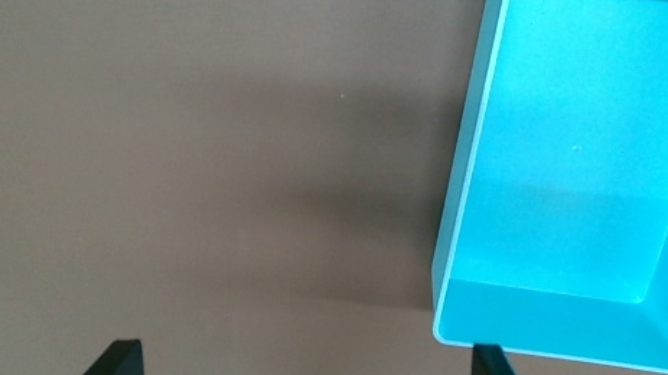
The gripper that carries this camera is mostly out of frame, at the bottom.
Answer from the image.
Distance from the jaw tips to the turquoise bin located at x=636, y=106 along the approach axis (meters)? Leave out the unit. 0.350
tell me up or down in the wrist image to point at the turquoise bin located at x=636, y=106 up
how much left or right till im lined up with the turquoise bin located at x=636, y=106
In meters, please. Leave out the unit. Use signs: + is right. +0.276
